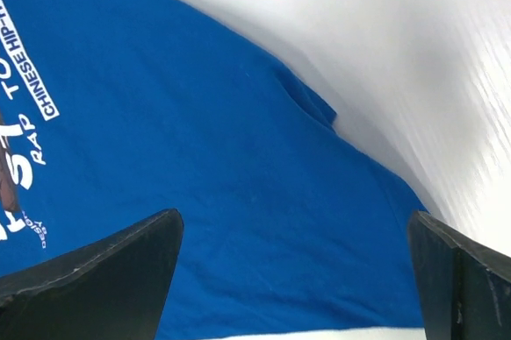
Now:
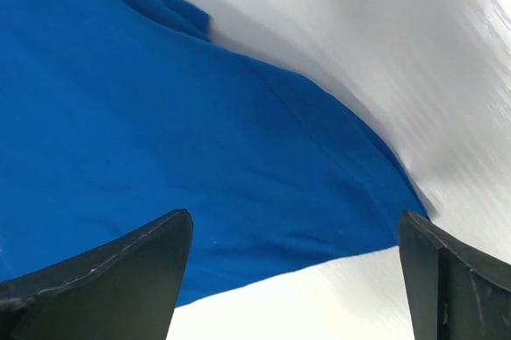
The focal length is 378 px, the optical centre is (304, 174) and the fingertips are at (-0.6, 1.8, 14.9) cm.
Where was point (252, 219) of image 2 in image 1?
[315, 277]
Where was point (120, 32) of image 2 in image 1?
[259, 106]
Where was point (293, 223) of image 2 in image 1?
[350, 289]
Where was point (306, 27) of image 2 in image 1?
[408, 136]
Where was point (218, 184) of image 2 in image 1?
[293, 241]
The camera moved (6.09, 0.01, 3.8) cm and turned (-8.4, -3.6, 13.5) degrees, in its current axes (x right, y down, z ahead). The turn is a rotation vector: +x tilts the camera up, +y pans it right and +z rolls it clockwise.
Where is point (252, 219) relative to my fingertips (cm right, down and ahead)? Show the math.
Same point in image 1: (315, 277)
Lens distortion: small
Without the rotation = (315, 277) rotated by (8.4, 3.6, -13.5) degrees = (355, 212)
Shift in x = 355 - 252 = 103 px
Pixels from centre = 355 - 304 = 51 px
Depth = (focal length * move right - pixels from centre * move ahead) / shift = (378 * 6.09 - 51 * 3.8) / 103 = (2302.02 - 193.8) / 103 = 2108.22 / 103 = 20.5 cm
Right of the camera = (x - centre x) * depth / focal length = (252 - 304) * 20.5 / 378 = -2.8 cm
Down from the camera = (y - centre y) * depth / focal length = (219 - 174) * 20.5 / 378 = 2.4 cm
Offset = (right, down, depth) - fingertips = (-2.8, 2.4, 20.5) - (-0.6, 1.8, 14.9) = (-2.2, 0.6, 5.6) cm
Would closing now pinch that exact spot? no
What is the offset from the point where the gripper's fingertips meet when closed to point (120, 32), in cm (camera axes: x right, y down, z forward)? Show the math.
Same point in image 1: (259, 106)
Lens distortion: small
Without the rotation = (259, 106) rotated by (8.4, 3.6, -13.5) degrees = (260, 58)
Shift in x = 260 - 120 = 140 px
Pixels from centre = 260 - 304 = -44 px
Depth = (focal length * move right - pixels from centre * move ahead) / shift = (378 * 6.09 - (-44) * 3.8) / 140 = (2302.02 - (-167.2)) / 140 = 2469.22 / 140 = 17.6 cm
Right of the camera = (x - centre x) * depth / focal length = (120 - 304) * 17.6 / 378 = -8.6 cm
Down from the camera = (y - centre y) * depth / focal length = (32 - 174) * 17.6 / 378 = -6.6 cm
Offset = (right, down, depth) - fingertips = (-8.6, -6.6, 17.6) - (-0.6, 1.8, 14.9) = (-8.0, -8.4, 2.7) cm
Would closing now pinch that exact spot? no
